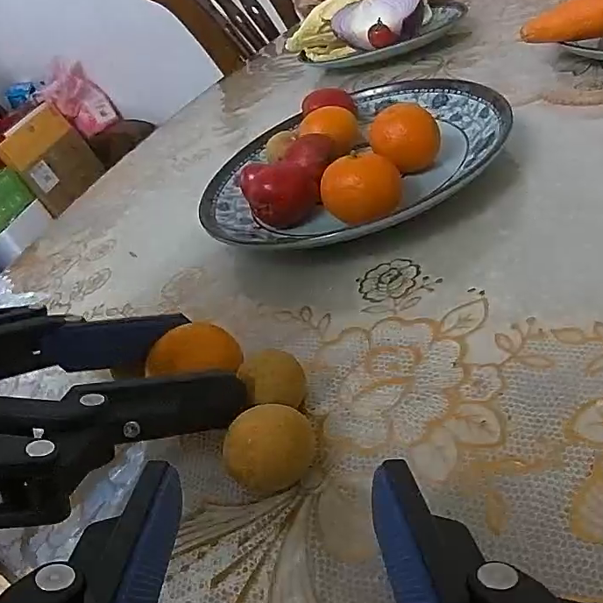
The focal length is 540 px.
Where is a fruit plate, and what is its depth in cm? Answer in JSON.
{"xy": [473, 117], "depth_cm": 26.4}
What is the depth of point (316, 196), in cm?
25.6
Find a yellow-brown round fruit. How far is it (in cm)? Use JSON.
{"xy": [268, 449], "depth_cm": 14.8}
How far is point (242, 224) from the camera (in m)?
0.276
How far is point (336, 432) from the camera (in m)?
0.167
